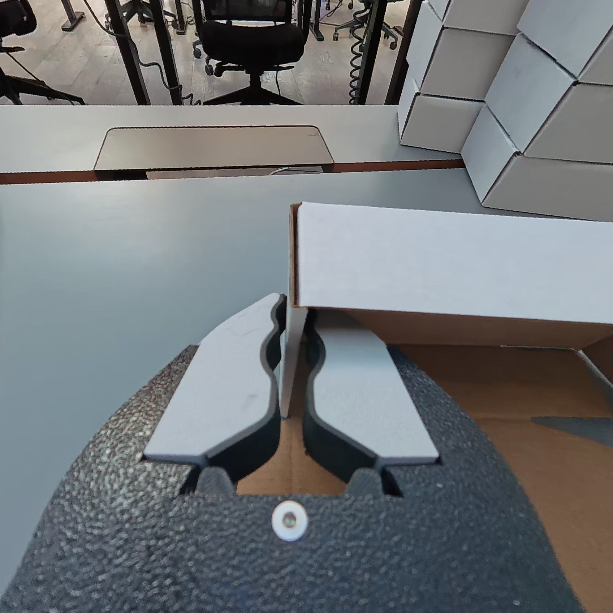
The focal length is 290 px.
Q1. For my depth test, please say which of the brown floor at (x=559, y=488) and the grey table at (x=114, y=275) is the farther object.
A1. The grey table.

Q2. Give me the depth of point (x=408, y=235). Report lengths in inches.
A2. 4.3 inches.

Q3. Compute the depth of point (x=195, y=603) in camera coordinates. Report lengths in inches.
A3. 1.5 inches.

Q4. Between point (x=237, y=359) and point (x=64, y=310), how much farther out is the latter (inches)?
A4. 4.2 inches.

